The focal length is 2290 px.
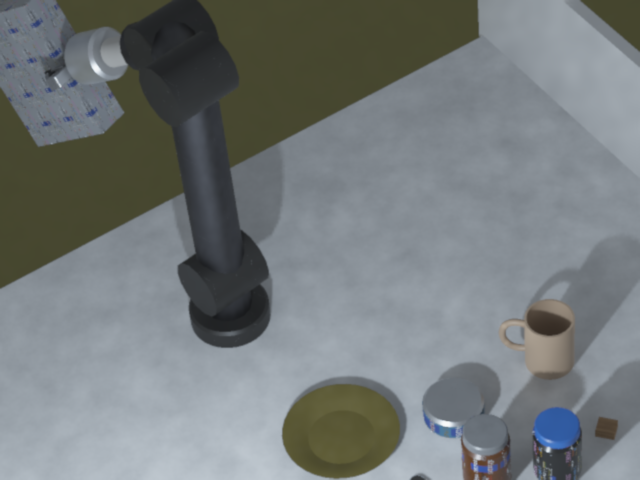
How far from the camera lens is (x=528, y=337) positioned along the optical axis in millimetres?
3155

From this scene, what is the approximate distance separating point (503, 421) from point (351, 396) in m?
0.259

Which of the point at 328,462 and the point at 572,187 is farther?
the point at 572,187

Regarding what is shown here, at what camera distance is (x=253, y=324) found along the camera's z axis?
3.263 meters

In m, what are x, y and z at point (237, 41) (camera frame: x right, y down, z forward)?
(-0.166, -0.399, 4.610)

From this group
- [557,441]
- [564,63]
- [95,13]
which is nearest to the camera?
[557,441]

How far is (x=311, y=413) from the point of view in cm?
317.9

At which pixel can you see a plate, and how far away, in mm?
[340, 431], 3161 mm

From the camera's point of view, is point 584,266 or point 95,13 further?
point 95,13

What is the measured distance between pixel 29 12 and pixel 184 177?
1.192 feet

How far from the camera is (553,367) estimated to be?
3177mm

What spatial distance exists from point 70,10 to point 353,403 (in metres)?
1.769

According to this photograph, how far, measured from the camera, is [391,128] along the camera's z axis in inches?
139.74

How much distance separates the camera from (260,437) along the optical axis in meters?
3.170

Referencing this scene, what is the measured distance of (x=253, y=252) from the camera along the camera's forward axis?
10.545ft

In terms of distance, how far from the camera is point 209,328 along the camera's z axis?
3.262 m

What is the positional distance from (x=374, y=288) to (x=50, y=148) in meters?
1.290

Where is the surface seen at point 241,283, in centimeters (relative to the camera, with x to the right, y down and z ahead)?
(-11.0, 6.1, 321.1)
